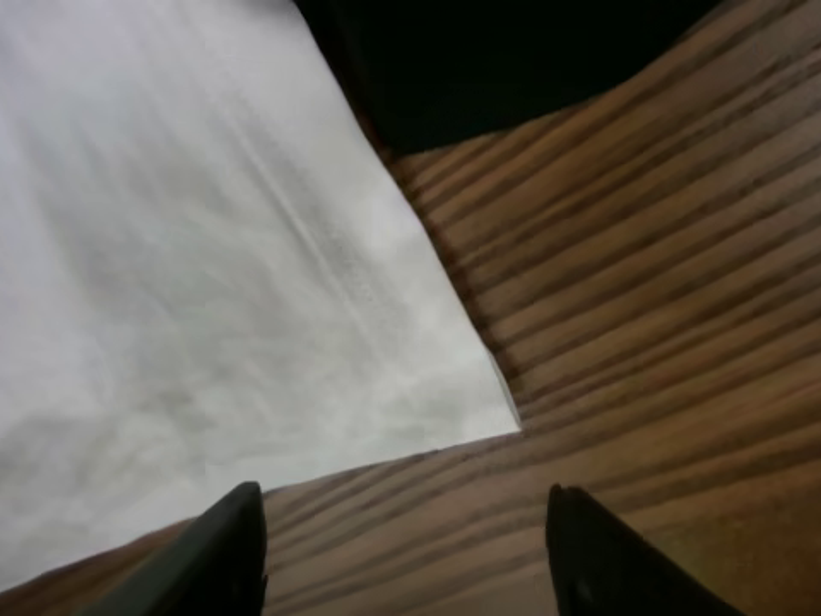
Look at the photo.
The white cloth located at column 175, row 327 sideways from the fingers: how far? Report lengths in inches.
Left: 2.6 inches.
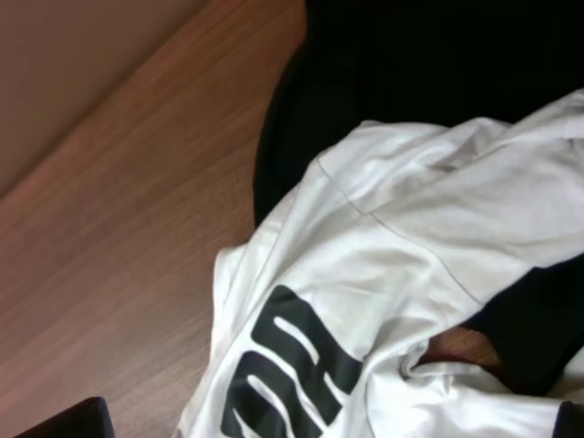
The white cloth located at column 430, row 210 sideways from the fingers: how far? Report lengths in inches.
Right: 1.9 inches.
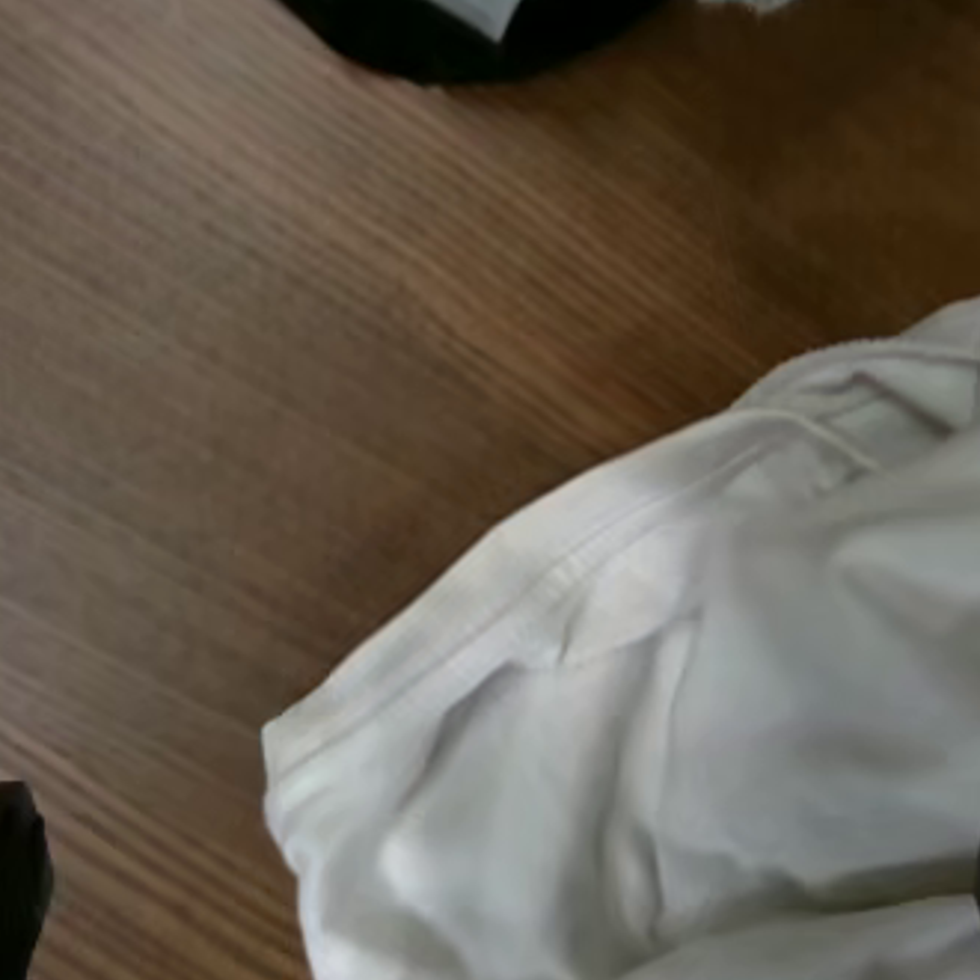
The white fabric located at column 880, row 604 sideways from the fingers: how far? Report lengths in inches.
Right: 2.8 inches.
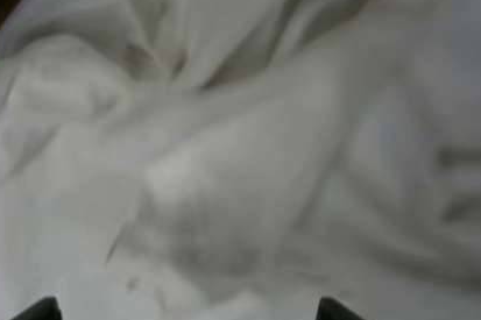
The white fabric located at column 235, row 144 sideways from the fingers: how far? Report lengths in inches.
Right: 0.8 inches.
